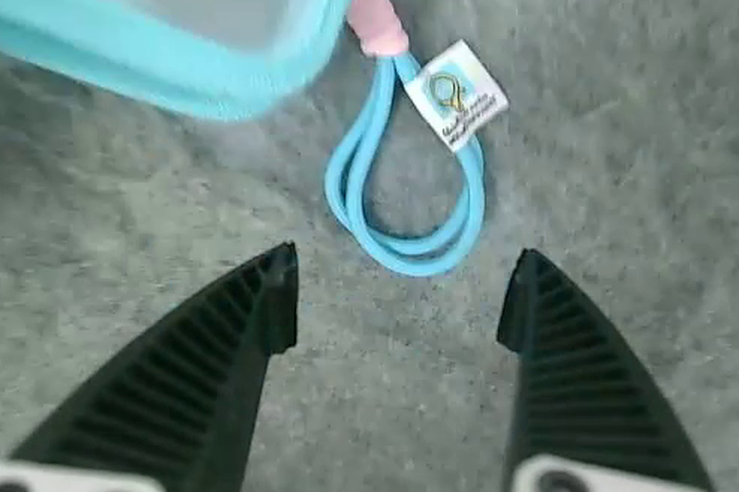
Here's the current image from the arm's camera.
A gripper closing on the small white tag needs an opening of about 27 mm.
